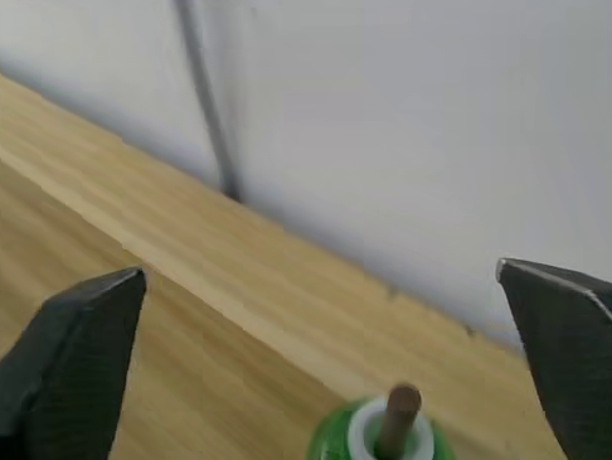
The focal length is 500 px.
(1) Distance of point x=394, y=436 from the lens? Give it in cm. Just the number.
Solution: 11.5
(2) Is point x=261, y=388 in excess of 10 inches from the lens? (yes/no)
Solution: no
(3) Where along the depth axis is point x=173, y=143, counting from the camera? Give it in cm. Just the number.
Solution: 31.2
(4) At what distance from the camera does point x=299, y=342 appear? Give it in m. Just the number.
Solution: 0.193
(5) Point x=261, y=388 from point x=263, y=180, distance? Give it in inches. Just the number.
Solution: 5.0
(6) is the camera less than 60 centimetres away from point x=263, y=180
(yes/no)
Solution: yes
